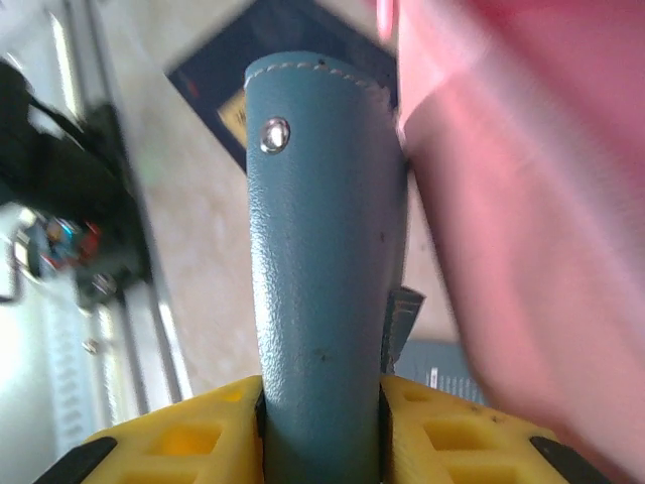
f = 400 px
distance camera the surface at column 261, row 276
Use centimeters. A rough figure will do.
7

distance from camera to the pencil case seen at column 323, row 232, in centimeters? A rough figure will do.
7

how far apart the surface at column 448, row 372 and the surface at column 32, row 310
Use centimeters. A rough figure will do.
36

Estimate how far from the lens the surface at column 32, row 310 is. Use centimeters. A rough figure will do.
35

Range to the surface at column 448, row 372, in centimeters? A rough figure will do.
20

